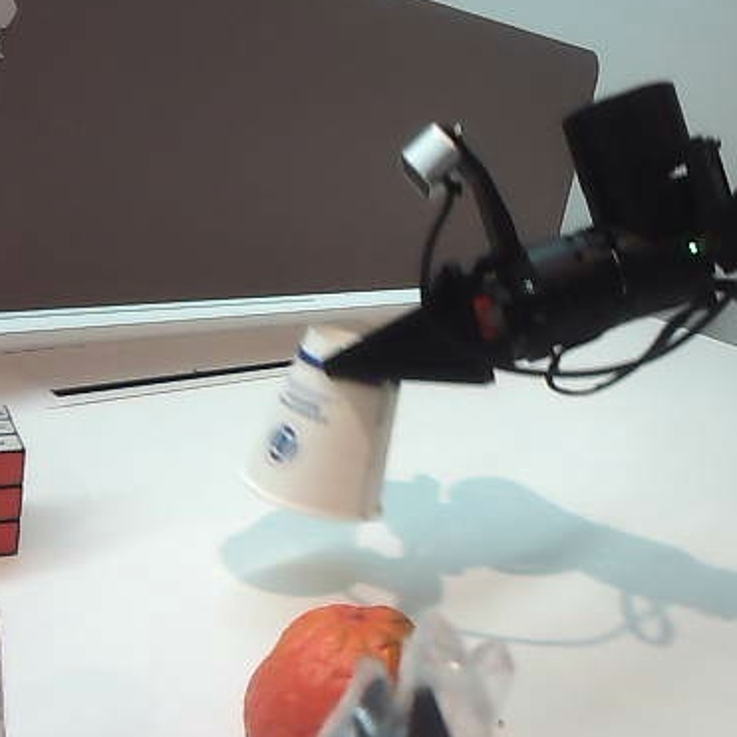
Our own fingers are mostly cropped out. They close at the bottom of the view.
The distance from the fingertips to the held cup near [328, 440] is 36 cm.
